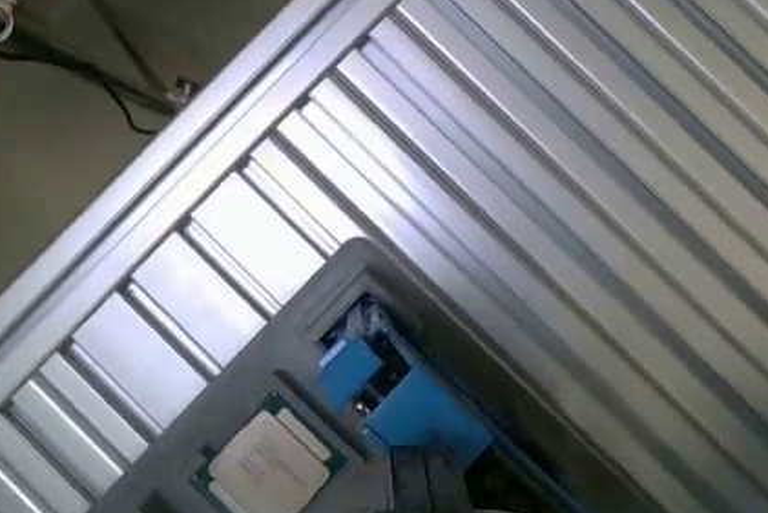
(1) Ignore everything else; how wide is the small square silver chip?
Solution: Somewhere near 4.8 centimeters.
